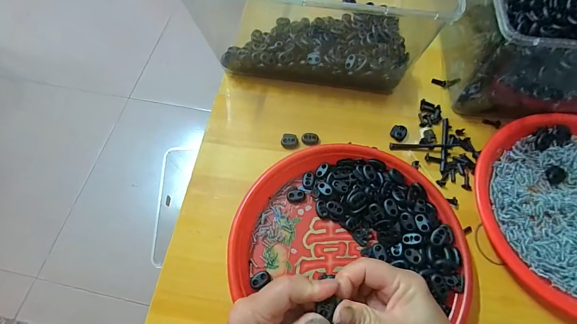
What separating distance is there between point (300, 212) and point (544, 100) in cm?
32.3

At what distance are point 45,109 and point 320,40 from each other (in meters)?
1.832

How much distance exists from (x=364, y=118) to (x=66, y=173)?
6.441ft

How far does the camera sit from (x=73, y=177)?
5.930ft

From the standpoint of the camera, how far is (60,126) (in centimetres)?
173.7

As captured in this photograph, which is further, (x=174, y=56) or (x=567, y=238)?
(x=174, y=56)

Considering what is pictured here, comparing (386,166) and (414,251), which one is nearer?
(414,251)

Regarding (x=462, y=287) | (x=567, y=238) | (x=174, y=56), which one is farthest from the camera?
(x=174, y=56)

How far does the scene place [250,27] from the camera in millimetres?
474

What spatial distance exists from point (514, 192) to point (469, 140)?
0.248ft

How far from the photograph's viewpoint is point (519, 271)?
300mm

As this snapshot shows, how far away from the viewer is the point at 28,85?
4.907 ft

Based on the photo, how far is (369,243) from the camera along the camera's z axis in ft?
1.067

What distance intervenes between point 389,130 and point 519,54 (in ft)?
0.542

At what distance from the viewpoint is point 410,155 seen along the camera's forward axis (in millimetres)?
367

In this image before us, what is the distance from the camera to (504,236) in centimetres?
31.4

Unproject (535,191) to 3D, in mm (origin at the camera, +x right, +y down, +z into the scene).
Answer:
(279, 33, 337)

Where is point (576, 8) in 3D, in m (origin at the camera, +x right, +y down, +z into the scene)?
(0.343, -0.183, 0.355)

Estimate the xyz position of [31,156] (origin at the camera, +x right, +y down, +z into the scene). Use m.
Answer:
(-1.329, -0.028, 1.547)

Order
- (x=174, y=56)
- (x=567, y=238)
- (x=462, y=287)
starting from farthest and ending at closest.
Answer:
(x=174, y=56) > (x=567, y=238) > (x=462, y=287)

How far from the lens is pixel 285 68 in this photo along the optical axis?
1.295ft

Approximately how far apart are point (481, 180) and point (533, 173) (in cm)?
7.2

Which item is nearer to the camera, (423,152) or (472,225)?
(472,225)
